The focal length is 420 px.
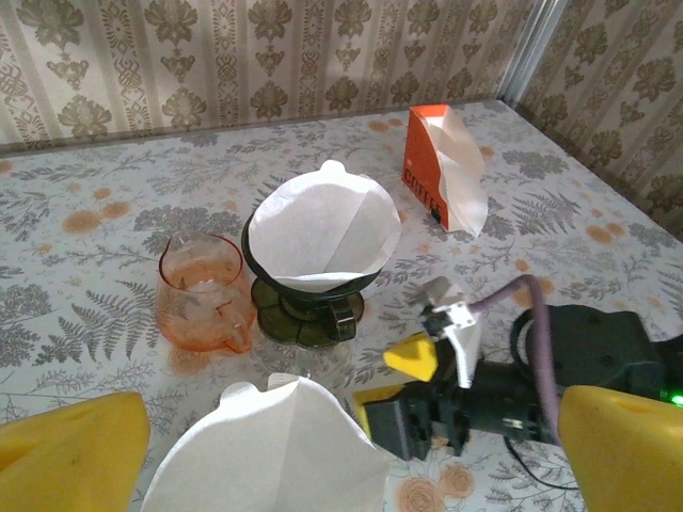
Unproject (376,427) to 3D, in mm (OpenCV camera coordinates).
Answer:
(25, 139, 337)

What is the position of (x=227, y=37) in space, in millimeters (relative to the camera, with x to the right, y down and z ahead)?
(-175, -327, 617)

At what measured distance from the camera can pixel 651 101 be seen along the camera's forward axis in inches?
28.02

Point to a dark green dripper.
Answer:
(310,309)

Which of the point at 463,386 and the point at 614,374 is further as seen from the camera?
the point at 463,386

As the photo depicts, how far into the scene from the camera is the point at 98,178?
1.836 ft

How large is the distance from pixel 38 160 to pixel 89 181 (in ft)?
0.280

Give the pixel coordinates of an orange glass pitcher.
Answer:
(203, 293)

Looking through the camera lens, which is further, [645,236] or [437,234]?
[645,236]

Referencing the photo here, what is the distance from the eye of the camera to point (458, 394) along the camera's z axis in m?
0.321

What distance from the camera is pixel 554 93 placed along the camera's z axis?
0.872 m

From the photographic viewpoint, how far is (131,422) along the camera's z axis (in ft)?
0.289

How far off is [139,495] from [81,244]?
0.294 meters

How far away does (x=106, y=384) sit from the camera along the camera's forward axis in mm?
381

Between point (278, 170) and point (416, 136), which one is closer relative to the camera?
point (416, 136)

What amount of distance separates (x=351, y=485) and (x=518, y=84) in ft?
3.146

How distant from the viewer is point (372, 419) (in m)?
0.337

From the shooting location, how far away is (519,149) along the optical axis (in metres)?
0.785

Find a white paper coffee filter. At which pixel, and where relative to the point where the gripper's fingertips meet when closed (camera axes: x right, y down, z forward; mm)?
[326, 229], offset (-17, -55, 228)

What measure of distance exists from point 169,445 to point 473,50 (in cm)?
86.4
